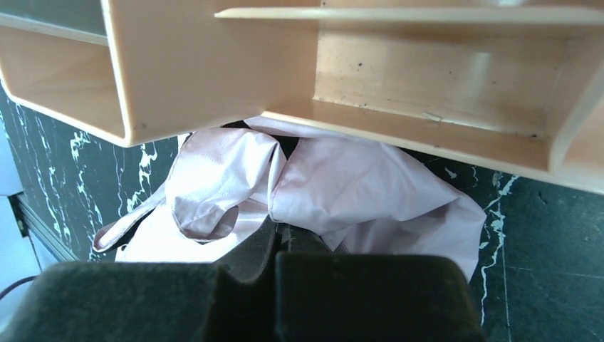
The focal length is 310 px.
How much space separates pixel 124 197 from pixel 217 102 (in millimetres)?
256

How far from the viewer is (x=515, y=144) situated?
82mm

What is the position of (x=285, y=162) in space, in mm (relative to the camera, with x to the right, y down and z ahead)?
(-7, -5, 128)

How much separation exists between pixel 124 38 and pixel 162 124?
20 millimetres

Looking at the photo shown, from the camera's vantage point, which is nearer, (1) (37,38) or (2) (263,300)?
(2) (263,300)

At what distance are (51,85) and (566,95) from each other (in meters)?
0.163

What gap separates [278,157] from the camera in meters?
0.124

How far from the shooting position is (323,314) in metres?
0.030

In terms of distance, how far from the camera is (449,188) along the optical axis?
0.369 feet

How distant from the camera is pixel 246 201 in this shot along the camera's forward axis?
147mm

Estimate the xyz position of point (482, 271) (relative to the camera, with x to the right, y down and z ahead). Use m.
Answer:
(0.071, 0.038, 0.121)

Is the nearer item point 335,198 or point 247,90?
point 247,90

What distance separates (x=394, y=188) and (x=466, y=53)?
51mm

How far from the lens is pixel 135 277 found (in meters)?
0.032

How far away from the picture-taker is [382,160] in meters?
0.120

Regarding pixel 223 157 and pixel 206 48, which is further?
pixel 223 157

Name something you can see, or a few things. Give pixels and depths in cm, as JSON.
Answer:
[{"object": "organiser", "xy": [178, 71], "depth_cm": 7.4}]

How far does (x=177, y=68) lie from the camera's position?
7.3cm
